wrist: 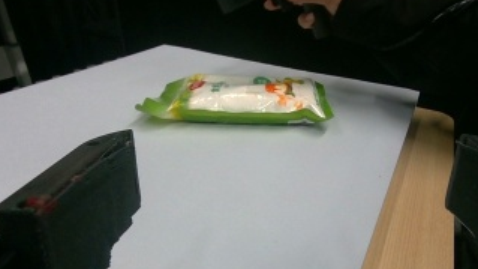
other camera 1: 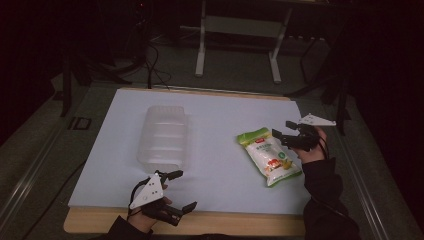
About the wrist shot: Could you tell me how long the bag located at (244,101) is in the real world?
roughly 20.6 cm

